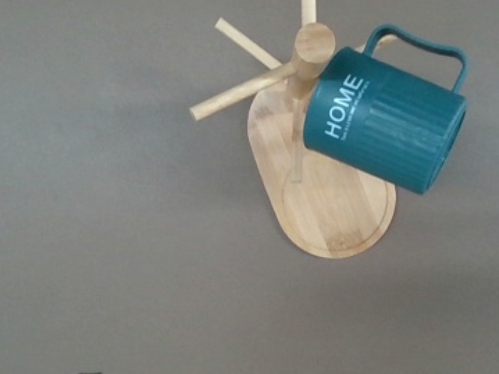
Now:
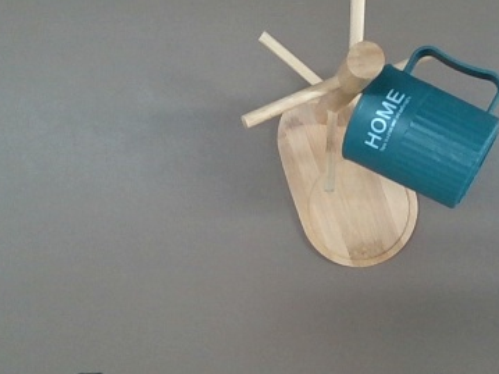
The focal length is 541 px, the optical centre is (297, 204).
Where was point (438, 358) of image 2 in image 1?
[427, 346]
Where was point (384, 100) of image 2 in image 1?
[341, 87]
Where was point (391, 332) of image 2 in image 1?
[374, 324]
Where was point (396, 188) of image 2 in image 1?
[368, 176]
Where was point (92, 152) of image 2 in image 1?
[56, 151]
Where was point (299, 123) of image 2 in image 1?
[269, 112]
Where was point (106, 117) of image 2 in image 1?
[69, 114]
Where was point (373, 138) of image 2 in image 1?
[332, 127]
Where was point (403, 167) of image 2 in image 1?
[366, 155]
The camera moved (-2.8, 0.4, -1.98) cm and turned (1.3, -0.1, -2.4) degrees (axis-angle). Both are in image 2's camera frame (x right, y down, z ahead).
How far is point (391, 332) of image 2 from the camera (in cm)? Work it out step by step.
Same point in image 1: (374, 324)
Lens distortion: small
Without the rotation = (374, 324) rotated by (-1.3, 0.1, 2.4) degrees = (370, 340)
Parallax in x = 370 - 391 = -21 px
Pixels from centre = 370 - 297 = 73 px
Depth = (focal length * move right - pixels from centre * move ahead) / parallax = (541 * (-2.8) - 73 * (-1.98)) / (-21) = (-1514.8 - (-144.54)) / (-21) = -1370.26 / (-21) = 65.3 cm
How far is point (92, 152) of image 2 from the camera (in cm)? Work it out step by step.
Same point in image 1: (56, 151)
Lens distortion: small
Without the rotation = (56, 151) rotated by (-1.3, 0.1, 2.4) degrees = (60, 153)
Parallax in x = 60 - 92 = -32 px
Pixels from centre = 60 - 297 = -237 px
Depth = (focal length * move right - pixels from centre * move ahead) / parallax = (541 * (-2.8) - (-237) * (-1.98)) / (-32) = (-1514.8 - 469.26) / (-32) = -1984.06 / (-32) = 62.0 cm
